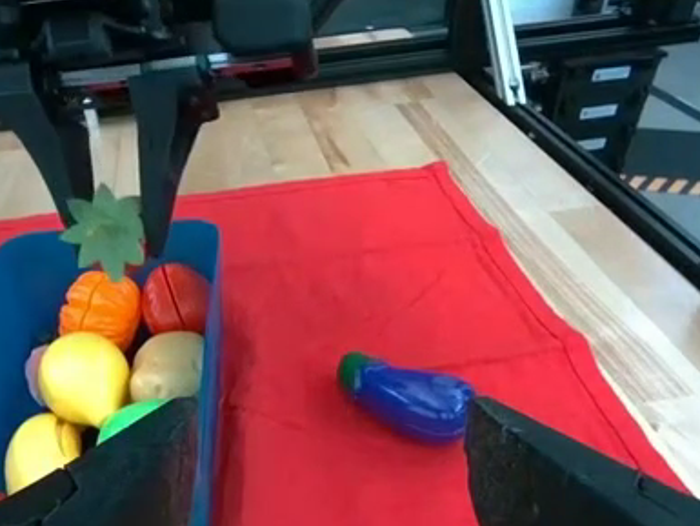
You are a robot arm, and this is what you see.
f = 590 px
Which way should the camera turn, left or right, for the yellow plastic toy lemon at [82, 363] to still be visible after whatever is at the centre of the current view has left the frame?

Left

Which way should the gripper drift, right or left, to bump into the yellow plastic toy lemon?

Left

